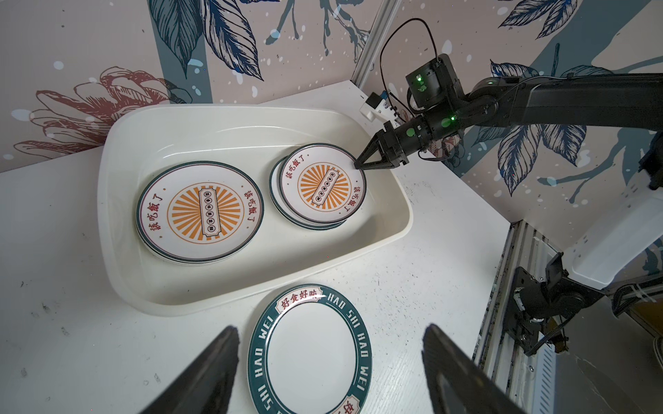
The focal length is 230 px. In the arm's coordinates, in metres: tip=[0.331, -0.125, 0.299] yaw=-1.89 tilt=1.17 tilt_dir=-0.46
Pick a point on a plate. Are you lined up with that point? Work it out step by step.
Plate: pixel (309, 373)
Where the gripper would land if lowered vertically: (261, 383)
Offset right in the picture: about 0.065 m
Offset up in the picture: about 0.012 m
Picture right, in the arm's axes = (cos(yaw), sin(yaw)) = (cos(-1.89), sin(-1.89)) = (-0.314, -0.949)
Picture up, in the arm's axes = (-sin(yaw), cos(yaw)) = (0.949, -0.314)
Move = offset right * picture right + offset up * picture up = 0.065 * (-0.314, -0.949) + 0.012 * (0.949, -0.314) = (-0.009, -0.065) m
Target = tip + move = (0.331, -0.125) + (-0.009, -0.065) = (0.322, -0.190) m
Length of the move = sqrt((-0.009)^2 + (-0.065)^2) = 0.066 m
Lined up (within 0.02 m)? 0.066 >= 0.02, so no
